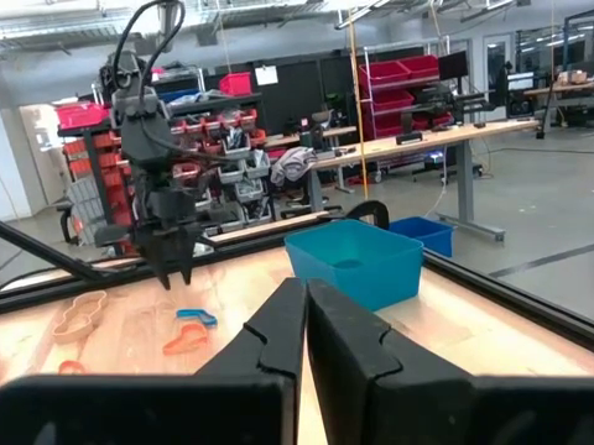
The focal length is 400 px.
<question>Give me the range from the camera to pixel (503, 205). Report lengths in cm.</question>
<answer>About 354.2 centimeters.</answer>
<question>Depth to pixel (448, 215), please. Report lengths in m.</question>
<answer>The depth is 3.234 meters.</answer>
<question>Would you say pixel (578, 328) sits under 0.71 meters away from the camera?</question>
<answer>Yes</answer>
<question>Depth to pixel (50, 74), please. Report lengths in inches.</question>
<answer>Pixel (50, 74) sits about 180.4 inches away.</answer>
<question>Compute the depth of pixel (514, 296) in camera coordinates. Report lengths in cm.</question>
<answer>Roughly 46.4 centimeters from the viewpoint.</answer>
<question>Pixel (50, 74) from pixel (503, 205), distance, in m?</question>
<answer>5.123 meters</answer>
